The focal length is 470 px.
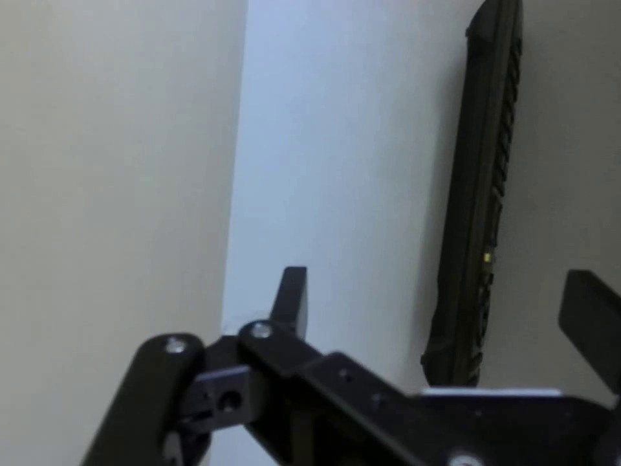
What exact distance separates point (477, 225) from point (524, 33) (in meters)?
0.122

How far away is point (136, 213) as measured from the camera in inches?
7.01

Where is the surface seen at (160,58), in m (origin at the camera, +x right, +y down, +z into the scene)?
(-0.057, -0.067, 0.188)

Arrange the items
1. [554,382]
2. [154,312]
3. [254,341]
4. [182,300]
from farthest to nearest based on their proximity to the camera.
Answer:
[554,382], [182,300], [154,312], [254,341]

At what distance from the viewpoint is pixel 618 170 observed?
0.256 meters

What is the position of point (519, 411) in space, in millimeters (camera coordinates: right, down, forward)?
(40, 34, 88)

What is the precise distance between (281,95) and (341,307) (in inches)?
5.07

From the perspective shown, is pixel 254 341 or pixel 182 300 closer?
pixel 254 341

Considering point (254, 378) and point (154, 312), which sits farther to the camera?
point (154, 312)

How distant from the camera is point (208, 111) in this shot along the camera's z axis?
239 millimetres

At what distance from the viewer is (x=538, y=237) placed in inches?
10.24

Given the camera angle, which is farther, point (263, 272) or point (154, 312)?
point (263, 272)

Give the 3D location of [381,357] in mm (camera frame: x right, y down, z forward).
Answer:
(41, 71, 267)

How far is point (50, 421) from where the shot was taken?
14.1 centimetres

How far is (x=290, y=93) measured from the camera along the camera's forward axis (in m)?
0.280

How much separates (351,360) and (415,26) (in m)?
0.236

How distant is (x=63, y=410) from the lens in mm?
146

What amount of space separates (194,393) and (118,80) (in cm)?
10.9

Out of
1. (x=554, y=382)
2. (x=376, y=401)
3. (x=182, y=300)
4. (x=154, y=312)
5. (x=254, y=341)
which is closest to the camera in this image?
(x=376, y=401)

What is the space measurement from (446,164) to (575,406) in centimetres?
19.5

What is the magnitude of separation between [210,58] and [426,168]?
129 millimetres

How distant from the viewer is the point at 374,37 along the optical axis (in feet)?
0.906

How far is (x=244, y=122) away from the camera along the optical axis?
0.283 metres
